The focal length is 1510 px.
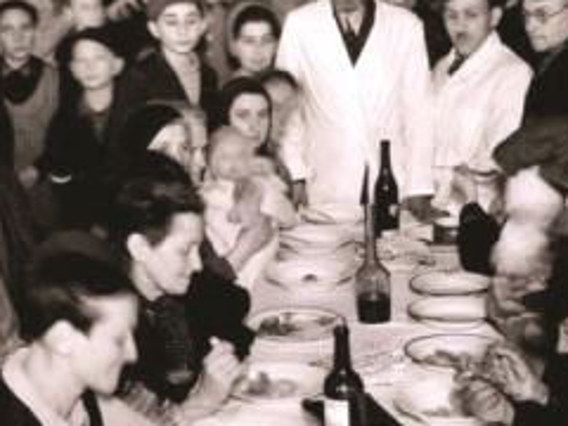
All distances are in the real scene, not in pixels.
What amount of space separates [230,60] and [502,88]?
185 cm

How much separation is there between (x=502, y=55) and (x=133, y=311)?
3702 millimetres

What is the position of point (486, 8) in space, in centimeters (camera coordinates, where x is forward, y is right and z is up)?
(623, 83, 84)

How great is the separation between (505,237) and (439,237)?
3.90 feet

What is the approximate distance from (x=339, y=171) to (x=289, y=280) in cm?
185

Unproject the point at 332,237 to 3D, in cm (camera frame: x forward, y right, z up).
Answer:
(538, 17, -9)

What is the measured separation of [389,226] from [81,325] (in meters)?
3.21

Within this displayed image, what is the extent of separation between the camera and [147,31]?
7283mm

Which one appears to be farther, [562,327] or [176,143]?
[176,143]

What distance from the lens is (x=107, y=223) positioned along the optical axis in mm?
3874

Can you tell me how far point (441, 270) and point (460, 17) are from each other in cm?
170

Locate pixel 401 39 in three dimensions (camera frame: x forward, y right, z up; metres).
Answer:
(6.57, 0.51, 0.75)

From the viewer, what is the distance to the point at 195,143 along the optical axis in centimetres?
511

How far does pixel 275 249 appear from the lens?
5.18 meters

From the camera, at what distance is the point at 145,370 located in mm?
3924

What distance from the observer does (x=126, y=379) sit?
12.8ft

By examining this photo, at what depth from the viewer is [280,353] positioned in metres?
4.03

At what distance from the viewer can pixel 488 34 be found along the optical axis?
635 cm

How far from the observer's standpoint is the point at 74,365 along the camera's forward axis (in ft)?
9.38
